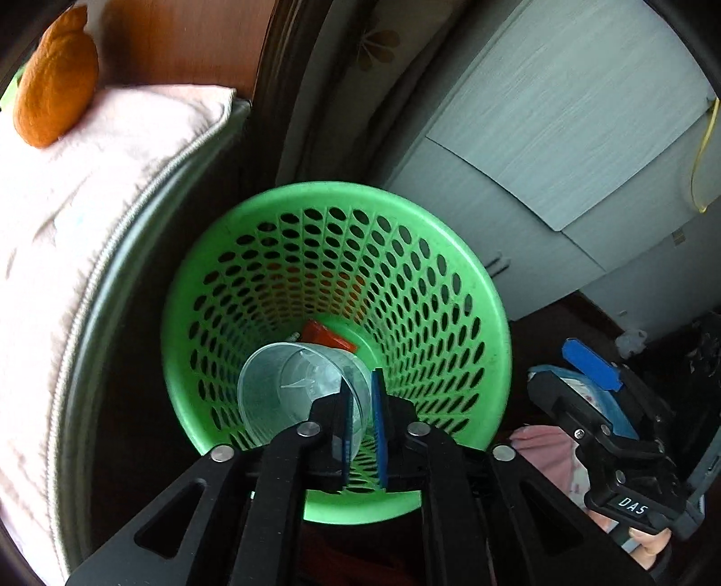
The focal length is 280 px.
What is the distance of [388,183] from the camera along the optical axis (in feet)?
1.696

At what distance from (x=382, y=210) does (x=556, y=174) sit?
39.2 centimetres

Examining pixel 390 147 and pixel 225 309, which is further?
pixel 390 147

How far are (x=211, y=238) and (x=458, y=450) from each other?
21.4 centimetres

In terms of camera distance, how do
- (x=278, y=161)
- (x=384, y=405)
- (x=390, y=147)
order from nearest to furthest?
(x=384, y=405), (x=278, y=161), (x=390, y=147)

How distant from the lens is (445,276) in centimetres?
26.5

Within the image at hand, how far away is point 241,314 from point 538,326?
116.6 cm

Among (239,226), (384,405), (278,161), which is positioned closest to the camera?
(384,405)

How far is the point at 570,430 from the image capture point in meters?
0.095

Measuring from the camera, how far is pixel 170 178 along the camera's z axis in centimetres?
13.1

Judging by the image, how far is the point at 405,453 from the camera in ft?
0.234

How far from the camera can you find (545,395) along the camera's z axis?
11.2 cm

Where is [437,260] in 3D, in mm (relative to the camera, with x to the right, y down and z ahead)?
(77, -46, 265)

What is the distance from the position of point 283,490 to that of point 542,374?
0.126 meters

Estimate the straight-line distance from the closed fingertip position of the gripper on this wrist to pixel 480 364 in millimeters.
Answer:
144

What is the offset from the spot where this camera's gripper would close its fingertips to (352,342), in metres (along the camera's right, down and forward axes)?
(-0.012, 0.022, 0.307)

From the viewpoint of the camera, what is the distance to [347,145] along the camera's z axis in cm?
55.1

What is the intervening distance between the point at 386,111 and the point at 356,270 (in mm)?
396

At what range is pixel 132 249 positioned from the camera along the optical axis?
0.113 metres

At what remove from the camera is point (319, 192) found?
0.774 ft

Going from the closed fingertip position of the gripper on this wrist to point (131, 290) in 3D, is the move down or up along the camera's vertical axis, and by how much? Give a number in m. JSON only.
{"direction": "up", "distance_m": 0.044}

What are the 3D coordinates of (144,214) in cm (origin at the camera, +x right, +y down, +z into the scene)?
(-12.4, -5.3, 11.8)

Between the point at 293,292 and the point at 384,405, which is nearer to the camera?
the point at 384,405

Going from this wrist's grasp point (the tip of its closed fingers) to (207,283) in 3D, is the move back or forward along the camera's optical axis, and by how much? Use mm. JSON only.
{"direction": "forward", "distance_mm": 74}

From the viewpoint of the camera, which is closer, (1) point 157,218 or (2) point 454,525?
(2) point 454,525

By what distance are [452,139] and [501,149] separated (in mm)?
88

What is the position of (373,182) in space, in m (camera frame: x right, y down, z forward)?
(0.032, -0.278, 0.579)
